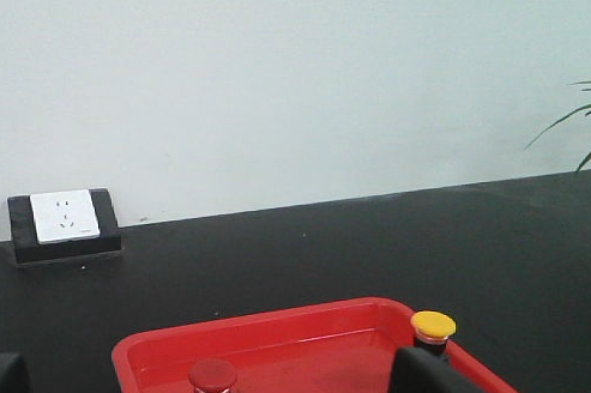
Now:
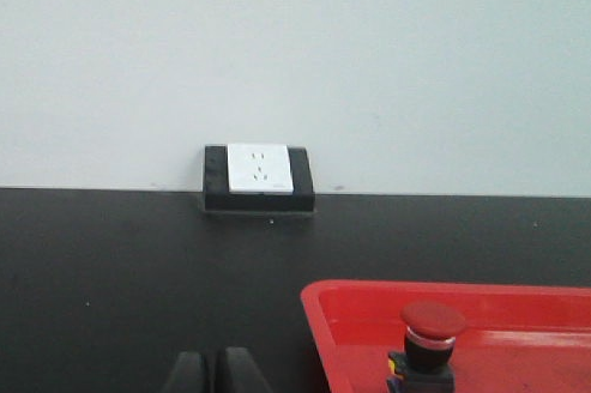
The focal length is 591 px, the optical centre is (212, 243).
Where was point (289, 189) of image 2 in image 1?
[96, 233]
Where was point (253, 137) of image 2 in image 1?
[55, 183]
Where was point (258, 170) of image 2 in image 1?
[64, 218]
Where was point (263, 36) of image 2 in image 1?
[49, 91]
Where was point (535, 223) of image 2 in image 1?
[304, 234]
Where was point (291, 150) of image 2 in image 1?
[94, 193]
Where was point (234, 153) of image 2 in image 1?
[38, 204]
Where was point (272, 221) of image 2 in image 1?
[84, 265]
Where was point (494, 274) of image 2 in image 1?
[272, 293]
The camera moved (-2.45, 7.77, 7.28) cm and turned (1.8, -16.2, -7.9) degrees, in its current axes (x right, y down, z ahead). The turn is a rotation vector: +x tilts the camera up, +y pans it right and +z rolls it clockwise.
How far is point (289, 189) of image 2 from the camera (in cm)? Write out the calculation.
Same point in image 1: (96, 233)
Lens distortion: small
With the camera's turn undone = (96, 233) rotated by (-1.8, 16.2, 7.9) degrees = (265, 247)
Shift in y = 247 - 189 = 58 px
Pixels from centre = 247 - 243 = 4 px
Depth = (focal length × move down - pixels from centre × move ahead) / shift = (591 × 7.77 - 4 × 7.28) / 58 = (4592.07 - 29.12) / 58 = 4562.95 / 58 = 78.7 cm
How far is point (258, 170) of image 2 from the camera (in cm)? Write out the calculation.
Same point in image 1: (64, 218)
Lens distortion: small
With the camera's turn undone = (64, 218) rotated by (-1.8, 16.2, 7.9) degrees = (237, 229)
Shift in y = 229 - 170 = 59 px
Pixels from centre = 229 - 243 = -14 px
Depth = (focal length × move down - pixels from centre × move ahead) / shift = (591 × 7.77 - (-14) × 7.28) / 59 = (4592.07 - (-101.92)) / 59 = 4693.99 / 59 = 79.6 cm
